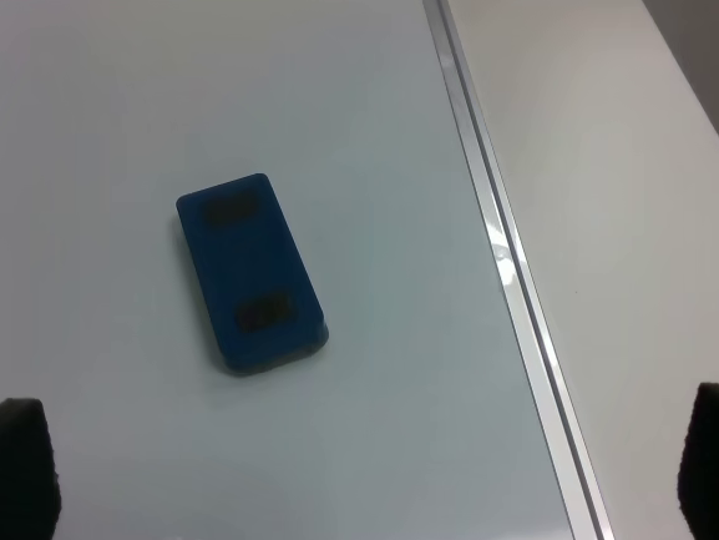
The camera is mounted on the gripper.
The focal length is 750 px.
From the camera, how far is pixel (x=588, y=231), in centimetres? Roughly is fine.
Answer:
around 44cm
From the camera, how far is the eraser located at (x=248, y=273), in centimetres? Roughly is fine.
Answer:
around 40cm
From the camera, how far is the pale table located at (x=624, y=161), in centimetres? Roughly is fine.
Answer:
around 47cm
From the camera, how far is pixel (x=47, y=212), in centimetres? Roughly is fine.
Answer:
around 47cm
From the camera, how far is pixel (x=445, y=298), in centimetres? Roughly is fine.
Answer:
around 42cm
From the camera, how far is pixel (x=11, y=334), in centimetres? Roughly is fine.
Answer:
around 42cm
